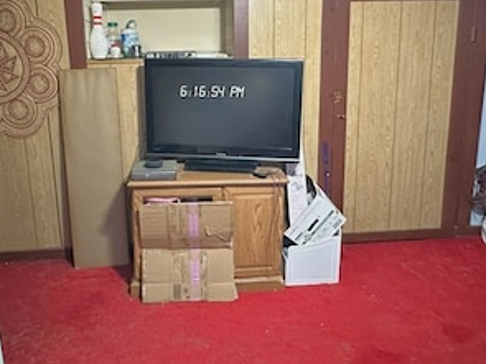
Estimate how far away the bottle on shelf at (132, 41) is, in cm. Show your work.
Edge pixels: (129, 19), (135, 58)
True size ≈ 25.3 cm
Apparent size = sqrt((135 - 129)^2 + (58 - 19)^2) = 39 px
Focal length ≈ 420 px
Distance = focal length * true size / apparent size = 420 * 25.3 / 39 = 272.5 cm
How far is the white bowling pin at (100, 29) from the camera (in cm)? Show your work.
Edge pixels: (99, 0), (99, 59)
True size ≈ 37.4 cm
Apparent size = 59 - 0 = 59 px
Distance = focal length * true size / apparent size = 420 * 37.4 / 59 = 266.2 cm
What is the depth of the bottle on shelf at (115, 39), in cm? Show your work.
Edge pixels: (113, 20), (115, 58)
True size ≈ 25.4 cm
Apparent size = sqrt((115 - 113)^2 + (58 - 20)^2) = 38 px
Distance = focal length * true size / apparent size = 420 * 25.4 / 38 = 280.7 cm
